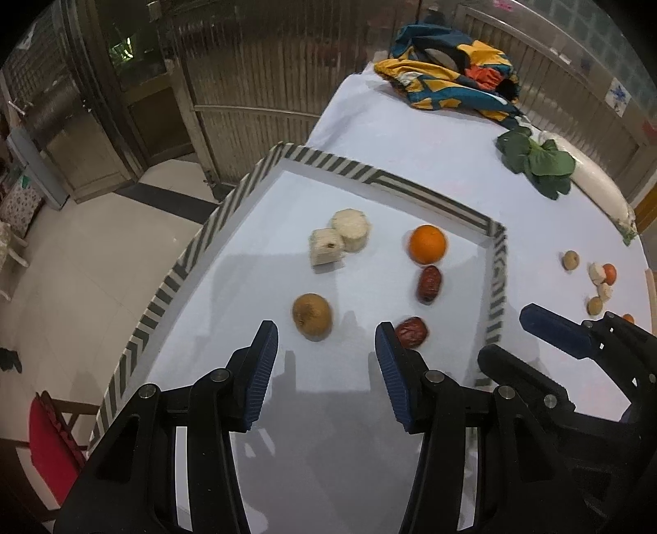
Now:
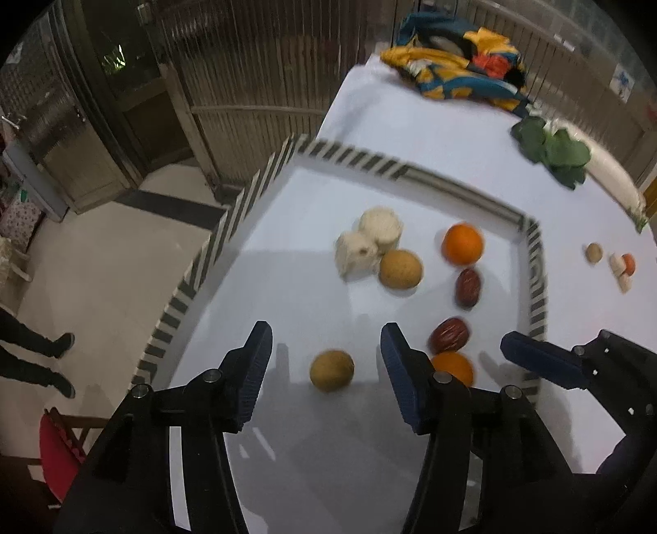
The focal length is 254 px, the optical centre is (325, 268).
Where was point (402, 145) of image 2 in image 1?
[385, 152]
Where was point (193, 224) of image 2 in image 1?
[188, 218]
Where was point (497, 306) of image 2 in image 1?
[458, 303]
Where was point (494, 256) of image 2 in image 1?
[457, 257]
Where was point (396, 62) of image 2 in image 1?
[388, 72]
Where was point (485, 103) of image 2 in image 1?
[474, 114]
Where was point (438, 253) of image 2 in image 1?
[403, 251]
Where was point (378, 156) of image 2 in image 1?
[355, 162]
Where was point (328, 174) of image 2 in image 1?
[309, 178]
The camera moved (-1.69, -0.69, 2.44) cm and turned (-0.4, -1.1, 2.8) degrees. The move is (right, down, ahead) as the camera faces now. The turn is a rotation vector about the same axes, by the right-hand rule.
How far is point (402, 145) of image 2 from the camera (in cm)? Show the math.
Match in image 1: (385, 152)
Lens distortion: too large to triangulate
Estimated depth ≈ 24.0 cm
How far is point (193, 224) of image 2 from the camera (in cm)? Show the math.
Match in image 1: (188, 218)
Lens distortion: too large to triangulate
Estimated depth ≈ 116.6 cm
